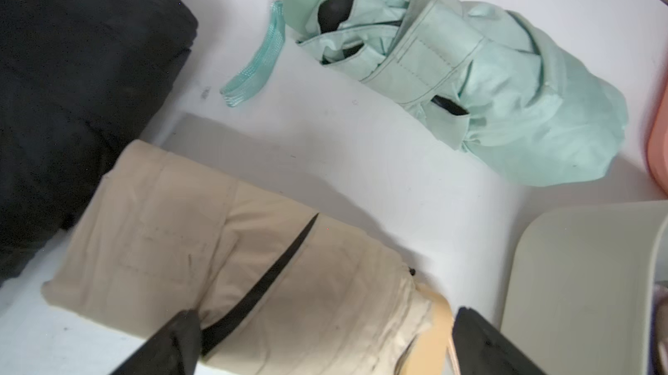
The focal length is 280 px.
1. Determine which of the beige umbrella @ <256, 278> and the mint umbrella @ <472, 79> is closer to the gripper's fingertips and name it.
beige umbrella
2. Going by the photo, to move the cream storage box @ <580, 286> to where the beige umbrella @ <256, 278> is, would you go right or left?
left
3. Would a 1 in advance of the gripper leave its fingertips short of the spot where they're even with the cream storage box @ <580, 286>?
Yep
